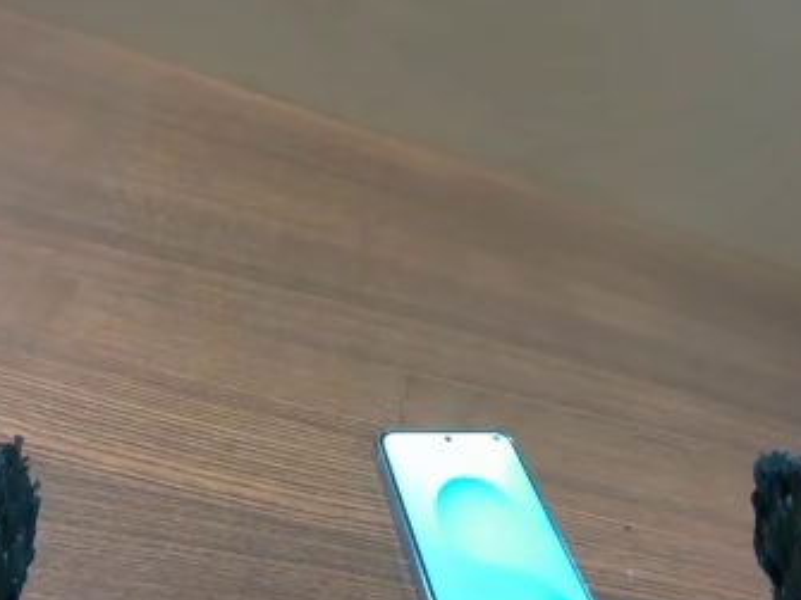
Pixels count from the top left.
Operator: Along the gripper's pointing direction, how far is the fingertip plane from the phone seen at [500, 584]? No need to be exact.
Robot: The phone seen at [500, 584]: 0.13 m.
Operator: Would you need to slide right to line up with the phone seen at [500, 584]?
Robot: yes
